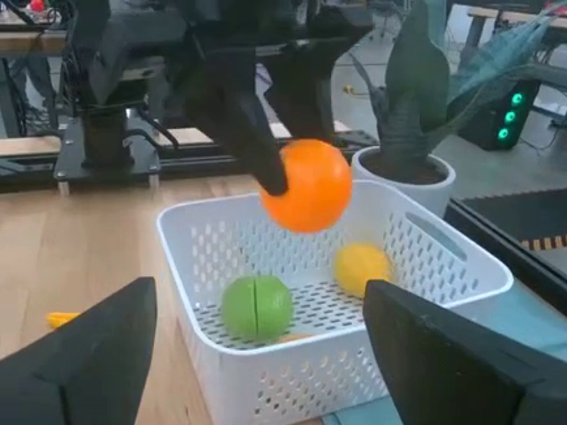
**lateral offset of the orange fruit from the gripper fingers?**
Right by 3.4 centimetres

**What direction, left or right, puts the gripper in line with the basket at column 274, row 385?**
Right

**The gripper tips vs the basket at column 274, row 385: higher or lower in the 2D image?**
Higher

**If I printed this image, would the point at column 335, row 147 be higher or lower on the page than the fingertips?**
Higher

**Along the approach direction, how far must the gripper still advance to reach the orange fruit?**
Roughly 12.8 centimetres

